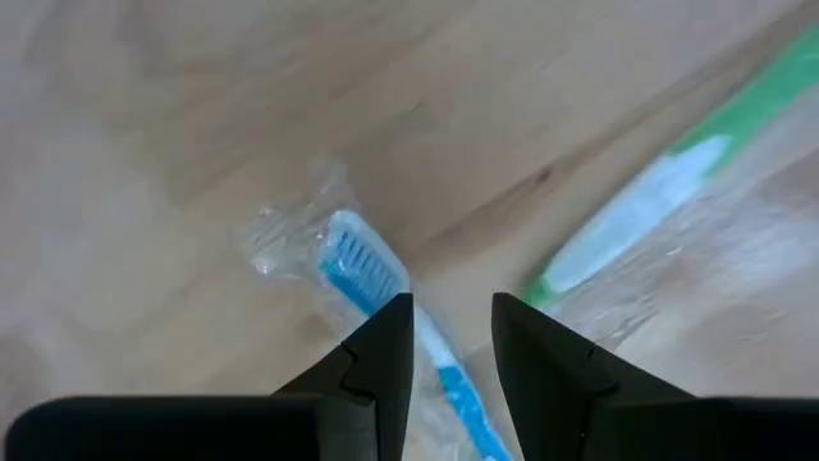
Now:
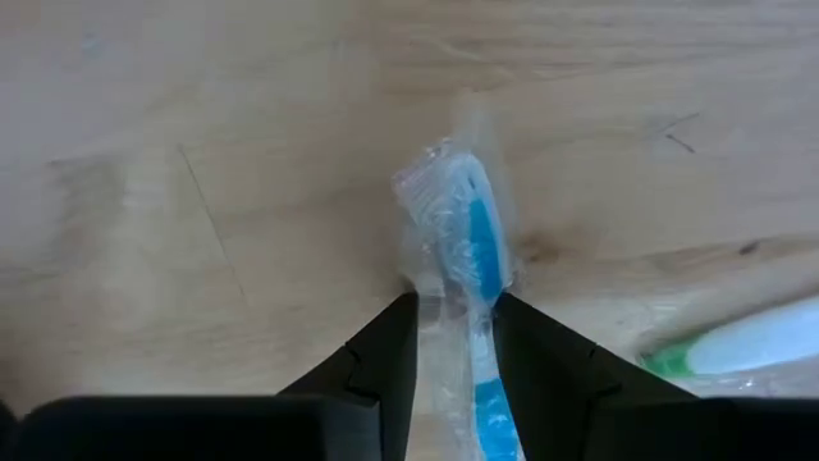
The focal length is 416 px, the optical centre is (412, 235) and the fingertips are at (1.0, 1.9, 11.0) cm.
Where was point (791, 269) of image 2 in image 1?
[590, 176]
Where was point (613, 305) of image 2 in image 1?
[473, 264]
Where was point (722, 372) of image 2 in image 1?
[575, 284]
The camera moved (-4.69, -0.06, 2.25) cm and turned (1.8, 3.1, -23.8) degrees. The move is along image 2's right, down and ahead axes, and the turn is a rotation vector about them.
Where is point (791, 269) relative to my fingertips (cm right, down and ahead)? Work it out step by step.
Match in image 1: (590, 176)
Lens distortion: small
With the camera's turn undone = (590, 176) rotated by (-1.8, -3.1, 23.8) degrees = (570, 260)
Shift in x = 570 − 791 = -221 px
Pixels from centre = 570 − 412 = 158 px
Depth = (focal length × move right − pixels from centre × move ahead) ÷ shift = (416 × (-4.69) − 158 × 2.25) ÷ (-221) = (-1951.04 − 355.5) ÷ (-221) = -2306.54 ÷ (-221) = 10.4 cm
Right of the camera = (x − centre x) × depth ÷ focal length = (791 − 412) × 10.4 ÷ 416 = 9.5 cm
Down from the camera = (y − centre y) × depth ÷ focal length = (269 − 235) × 10.4 ÷ 416 = 0.9 cm
From the fingertips = (right, down, depth) − fingertips = (9.5, 0.9, 10.4) − (1.0, 1.9, 11.0) = (8.5, -1.0, -0.6) cm
Would the fingertips close on that exact spot? no
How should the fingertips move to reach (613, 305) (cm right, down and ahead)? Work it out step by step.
Match in image 1: (473, 264)
Lens distortion: small
With the camera's turn undone = (473, 264) rotated by (-1.8, -3.1, 23.8) degrees = (431, 294)
Shift in x = 431 − 613 = -182 px
Pixels from centre = 431 − 412 = 19 px
Depth = (focal length × move right − pixels from centre × move ahead) ÷ shift = (416 × (-4.69) − 19 × 2.25) ÷ (-182) = (-1951.04 − 42.75) ÷ (-182) = -1993.79 ÷ (-182) = 11.0 cm
Right of the camera = (x − centre x) × depth ÷ focal length = (613 − 412) × 11.0 ÷ 416 = 5.3 cm
Down from the camera = (y − centre y) × depth ÷ focal length = (305 − 235) × 11.0 ÷ 416 = 1.9 cm
From the fingertips = (right, down, depth) − fingertips = (5.3, 1.9, 11.0) − (1.0, 1.9, 11.0) = (4.3, 0.0, 0.0) cm
Would the fingertips close on that exact spot? maybe
